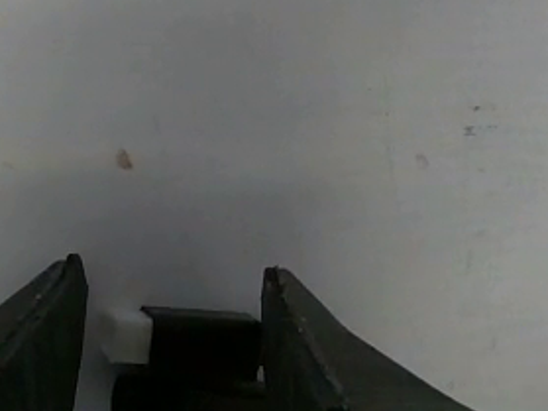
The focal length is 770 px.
Query: In three-dimensional space, how far apart are the small black cap at column 201, row 384 and pixel column 537, row 266 in millimetres?
Result: About 89 mm
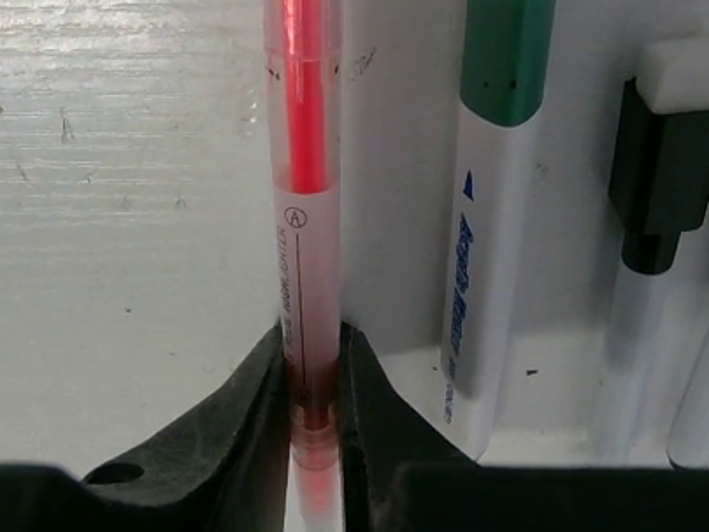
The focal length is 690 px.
Query: In three-dimensional space, how far apart are the green cap at column 516, row 9 and the red pen at column 300, row 107 in millimetres?
Result: About 32 mm
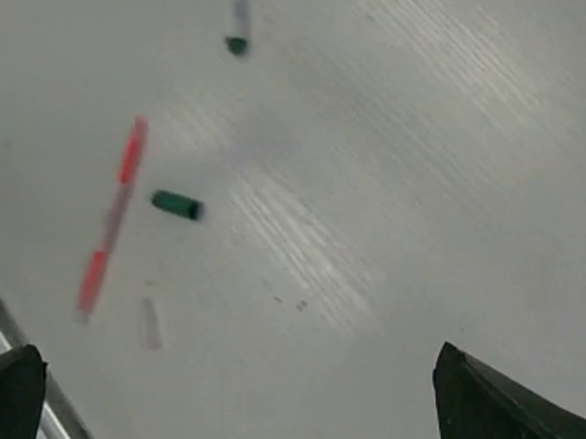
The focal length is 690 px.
Query: In three-dimensional space, how far apart are pixel column 427, row 90 and pixel column 224, row 170 in millimetres?
Result: About 130 mm
